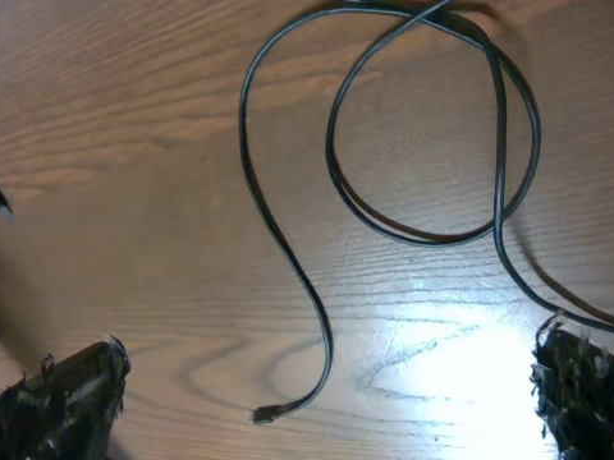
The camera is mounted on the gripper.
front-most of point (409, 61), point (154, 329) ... Point (409, 61)
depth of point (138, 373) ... 44.5 cm
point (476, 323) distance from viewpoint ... 28.4 cm
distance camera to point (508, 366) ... 28.1 cm
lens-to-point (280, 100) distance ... 30.7 cm
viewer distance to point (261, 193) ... 33.2 cm
